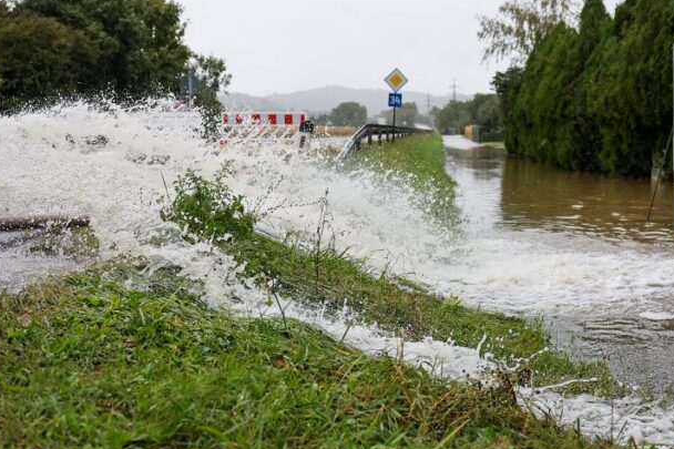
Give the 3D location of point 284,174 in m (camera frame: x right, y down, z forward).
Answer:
(-0.68, -0.65, 11.72)

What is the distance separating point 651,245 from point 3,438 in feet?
32.6

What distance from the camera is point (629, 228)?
1355 centimetres

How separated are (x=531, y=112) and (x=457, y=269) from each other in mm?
24980

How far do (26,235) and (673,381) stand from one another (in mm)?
6277

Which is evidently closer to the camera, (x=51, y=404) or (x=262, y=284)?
(x=51, y=404)

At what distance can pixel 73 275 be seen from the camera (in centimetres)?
662

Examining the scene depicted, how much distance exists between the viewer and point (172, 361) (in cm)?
468

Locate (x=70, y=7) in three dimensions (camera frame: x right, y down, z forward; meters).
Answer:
(-10.61, -8.69, 36.83)

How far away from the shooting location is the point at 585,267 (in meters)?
10.3

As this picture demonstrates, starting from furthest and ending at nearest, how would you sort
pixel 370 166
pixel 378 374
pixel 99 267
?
pixel 370 166, pixel 99 267, pixel 378 374

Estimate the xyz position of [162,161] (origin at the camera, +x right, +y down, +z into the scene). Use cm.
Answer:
(-193, -70, 1015)

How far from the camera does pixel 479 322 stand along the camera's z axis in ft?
24.6

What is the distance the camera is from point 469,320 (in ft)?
24.5

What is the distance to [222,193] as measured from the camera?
8.80 metres

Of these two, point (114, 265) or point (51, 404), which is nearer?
point (51, 404)

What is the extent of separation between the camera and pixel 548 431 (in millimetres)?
4093

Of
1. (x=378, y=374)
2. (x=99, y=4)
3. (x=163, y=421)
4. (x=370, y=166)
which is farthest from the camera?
(x=99, y=4)

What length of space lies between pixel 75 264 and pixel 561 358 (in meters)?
3.87

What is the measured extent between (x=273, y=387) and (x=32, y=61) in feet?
82.5

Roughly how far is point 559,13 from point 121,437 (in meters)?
47.8

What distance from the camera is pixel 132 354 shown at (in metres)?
4.80

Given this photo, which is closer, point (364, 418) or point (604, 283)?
point (364, 418)
